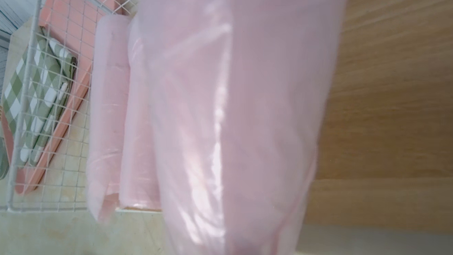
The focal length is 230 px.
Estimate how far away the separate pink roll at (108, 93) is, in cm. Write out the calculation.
Physical span ≈ 14.8 cm
Edges: (98, 220), (115, 14)
Span in pixels = √((115 - 98)² + (220 - 14)²) = 207 px
Distance from the camera = focal length × physical span / span in pixels = 230 × 14.8 / 207 = 16.4 cm
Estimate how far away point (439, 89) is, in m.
0.10
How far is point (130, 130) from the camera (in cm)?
14.6
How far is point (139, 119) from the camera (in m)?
0.14
